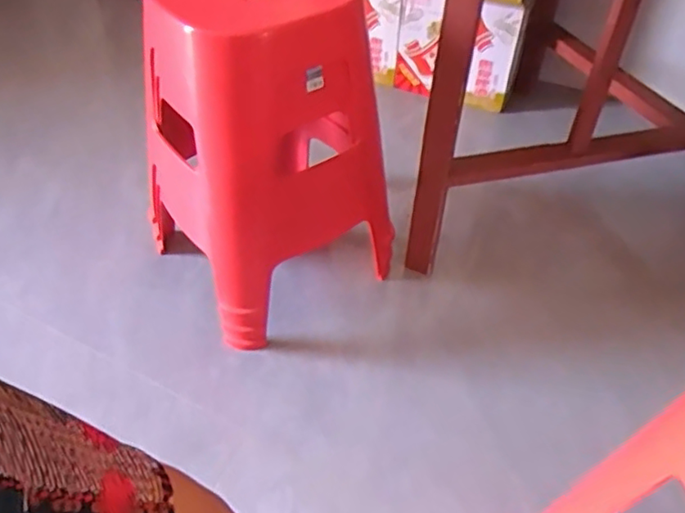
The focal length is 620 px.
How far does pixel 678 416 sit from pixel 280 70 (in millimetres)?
597

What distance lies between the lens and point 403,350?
1104 millimetres

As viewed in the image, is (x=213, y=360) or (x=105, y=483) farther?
(x=213, y=360)

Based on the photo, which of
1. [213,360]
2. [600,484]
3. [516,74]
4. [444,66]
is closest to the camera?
[600,484]

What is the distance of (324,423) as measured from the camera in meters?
0.97

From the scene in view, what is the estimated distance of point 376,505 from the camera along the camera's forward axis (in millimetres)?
884

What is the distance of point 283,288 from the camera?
1.16 meters

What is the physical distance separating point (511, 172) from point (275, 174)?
431 mm

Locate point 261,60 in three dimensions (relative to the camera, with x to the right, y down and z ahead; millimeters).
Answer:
(-109, -262, 803)

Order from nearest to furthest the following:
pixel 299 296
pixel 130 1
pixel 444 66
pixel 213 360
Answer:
pixel 444 66 → pixel 213 360 → pixel 299 296 → pixel 130 1

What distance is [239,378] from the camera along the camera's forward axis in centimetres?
102.5

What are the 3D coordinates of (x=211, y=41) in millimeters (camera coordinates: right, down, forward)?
(-173, -283, 783)

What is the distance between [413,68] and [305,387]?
1.02m

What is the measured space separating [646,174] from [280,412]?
1.02 metres

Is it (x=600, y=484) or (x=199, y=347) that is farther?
(x=199, y=347)

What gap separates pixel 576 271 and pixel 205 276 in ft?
2.77

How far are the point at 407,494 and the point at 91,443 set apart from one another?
719 millimetres

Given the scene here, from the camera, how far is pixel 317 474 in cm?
91.0

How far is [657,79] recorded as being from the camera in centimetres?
173.3

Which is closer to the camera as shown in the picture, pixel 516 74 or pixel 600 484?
pixel 600 484

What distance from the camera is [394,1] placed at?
1556 mm

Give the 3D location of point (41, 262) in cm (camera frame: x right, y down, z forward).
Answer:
(-60.9, 1.2, 121.8)

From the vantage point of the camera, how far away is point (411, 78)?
1.71 meters
